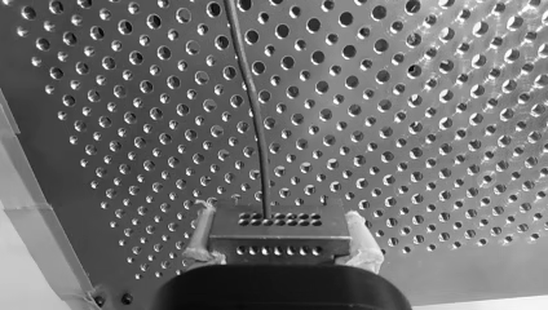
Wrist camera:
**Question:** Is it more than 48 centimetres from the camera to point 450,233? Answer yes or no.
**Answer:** no

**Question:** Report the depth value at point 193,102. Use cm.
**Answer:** 28 centimetres

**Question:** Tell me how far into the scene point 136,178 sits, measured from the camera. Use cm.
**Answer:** 31 centimetres

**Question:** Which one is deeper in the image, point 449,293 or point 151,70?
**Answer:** point 449,293

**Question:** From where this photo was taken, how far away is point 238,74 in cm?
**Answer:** 26 centimetres

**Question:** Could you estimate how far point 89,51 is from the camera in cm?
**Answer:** 27 centimetres

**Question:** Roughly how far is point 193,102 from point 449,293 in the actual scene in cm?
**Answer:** 27 centimetres

